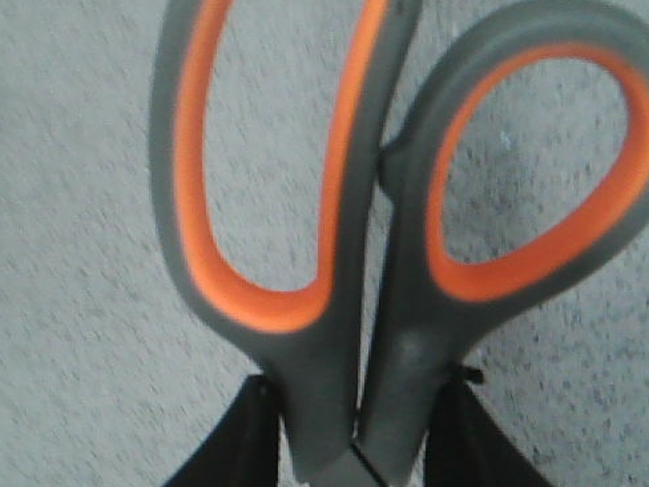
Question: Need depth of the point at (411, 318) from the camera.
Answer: 107 millimetres

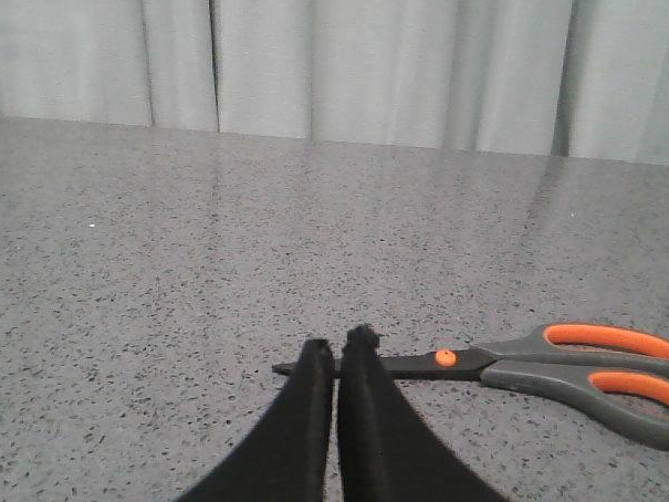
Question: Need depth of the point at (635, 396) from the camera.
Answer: 265 millimetres

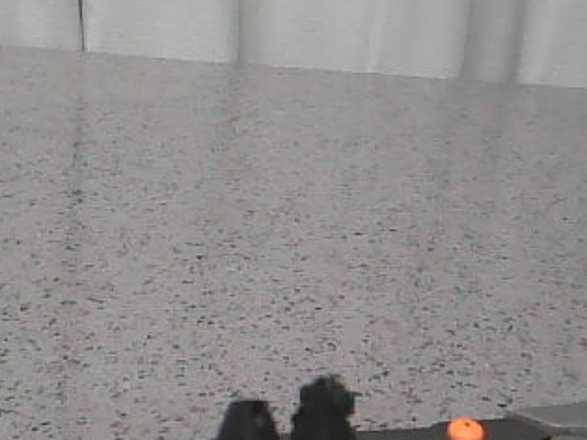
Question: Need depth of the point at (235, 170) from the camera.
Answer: 451 millimetres

